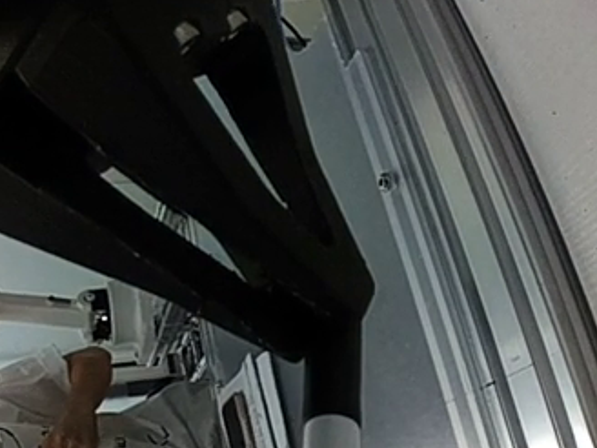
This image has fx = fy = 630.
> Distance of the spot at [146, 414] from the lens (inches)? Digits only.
40.3
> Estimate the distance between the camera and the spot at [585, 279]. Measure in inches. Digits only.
9.2
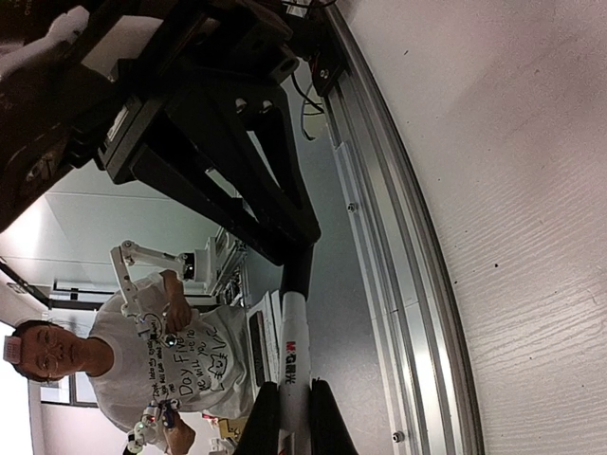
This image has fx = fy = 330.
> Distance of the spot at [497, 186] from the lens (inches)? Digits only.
8.1
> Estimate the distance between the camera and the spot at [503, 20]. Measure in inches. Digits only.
7.3
